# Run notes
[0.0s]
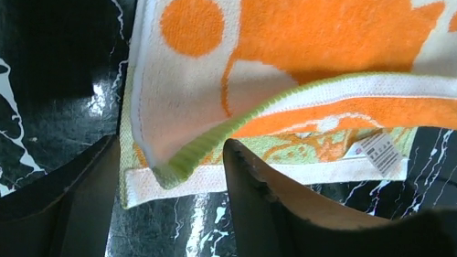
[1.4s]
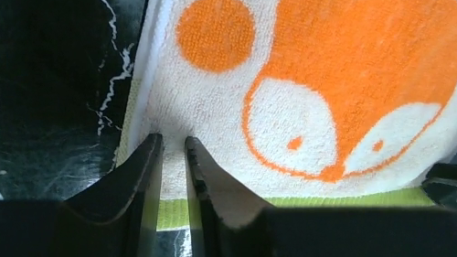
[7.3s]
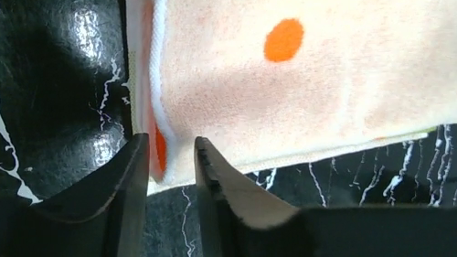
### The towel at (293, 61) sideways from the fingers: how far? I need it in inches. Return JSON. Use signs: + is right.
{"right_in": 2.5}

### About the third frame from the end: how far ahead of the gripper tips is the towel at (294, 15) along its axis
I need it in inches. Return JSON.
{"result_in": 2.8}

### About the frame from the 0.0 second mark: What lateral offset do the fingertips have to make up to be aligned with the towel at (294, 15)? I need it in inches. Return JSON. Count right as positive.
{"right_in": 2.5}

